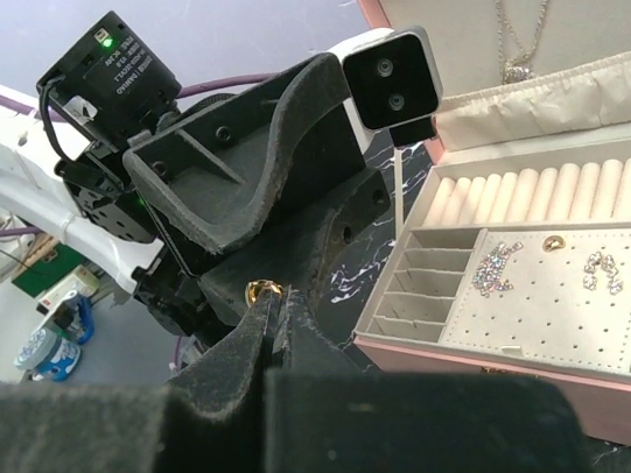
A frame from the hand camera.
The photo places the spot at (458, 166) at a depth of sixteen inches.
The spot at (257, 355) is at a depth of four inches.
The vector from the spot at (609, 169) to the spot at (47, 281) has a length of forty inches.
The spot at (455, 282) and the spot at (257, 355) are eleven inches apart.
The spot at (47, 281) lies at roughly forty inches from the camera.
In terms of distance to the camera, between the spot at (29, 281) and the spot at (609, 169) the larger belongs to the spot at (29, 281).
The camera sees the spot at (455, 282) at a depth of fourteen inches.
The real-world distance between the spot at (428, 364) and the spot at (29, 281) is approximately thirty-eight inches.
